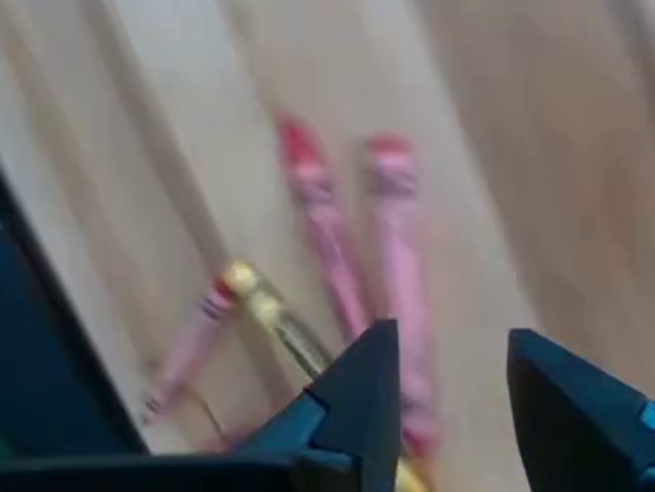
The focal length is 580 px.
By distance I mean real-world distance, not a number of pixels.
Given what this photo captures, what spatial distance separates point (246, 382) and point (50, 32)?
0.421ft

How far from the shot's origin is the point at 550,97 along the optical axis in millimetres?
114

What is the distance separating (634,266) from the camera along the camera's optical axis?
115 mm

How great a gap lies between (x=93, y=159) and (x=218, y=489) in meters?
0.190

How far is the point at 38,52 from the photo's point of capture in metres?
0.205

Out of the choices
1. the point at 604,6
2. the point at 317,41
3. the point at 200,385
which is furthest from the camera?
the point at 200,385

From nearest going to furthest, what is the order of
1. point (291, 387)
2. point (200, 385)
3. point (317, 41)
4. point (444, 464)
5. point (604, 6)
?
point (604, 6) < point (317, 41) < point (444, 464) < point (291, 387) < point (200, 385)

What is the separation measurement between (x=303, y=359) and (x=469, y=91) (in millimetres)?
94

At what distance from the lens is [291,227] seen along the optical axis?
0.166 meters

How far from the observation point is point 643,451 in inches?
2.28

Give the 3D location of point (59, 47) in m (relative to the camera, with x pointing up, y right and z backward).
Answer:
(0.063, -0.084, -0.197)

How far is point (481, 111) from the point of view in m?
0.124

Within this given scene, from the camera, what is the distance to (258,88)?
0.157 m

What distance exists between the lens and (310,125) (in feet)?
0.497

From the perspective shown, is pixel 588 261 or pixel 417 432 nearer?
pixel 588 261

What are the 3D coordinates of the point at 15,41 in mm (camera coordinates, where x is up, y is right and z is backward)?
(68, -103, -210)

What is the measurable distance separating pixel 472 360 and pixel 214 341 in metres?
0.093

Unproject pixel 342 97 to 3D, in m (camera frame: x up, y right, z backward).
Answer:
(0.037, 0.004, -0.143)

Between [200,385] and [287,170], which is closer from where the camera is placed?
[287,170]

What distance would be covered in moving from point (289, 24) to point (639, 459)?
0.125 meters

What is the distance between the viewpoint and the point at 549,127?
11.7cm

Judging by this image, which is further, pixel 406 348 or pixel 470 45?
pixel 406 348

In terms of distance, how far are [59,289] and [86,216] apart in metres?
0.044
